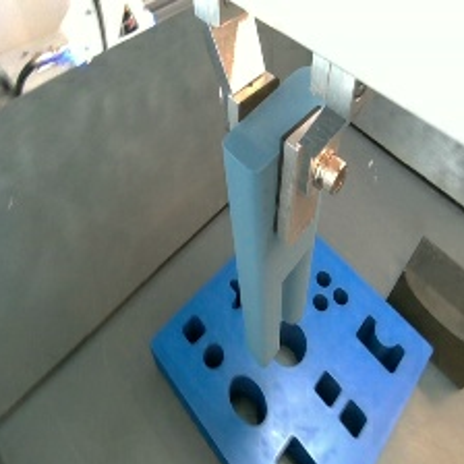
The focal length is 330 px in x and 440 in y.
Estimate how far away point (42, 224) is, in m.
0.361
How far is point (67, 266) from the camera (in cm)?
37.8
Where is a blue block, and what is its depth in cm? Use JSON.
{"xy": [305, 407], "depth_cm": 33.1}
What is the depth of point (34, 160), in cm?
35.4
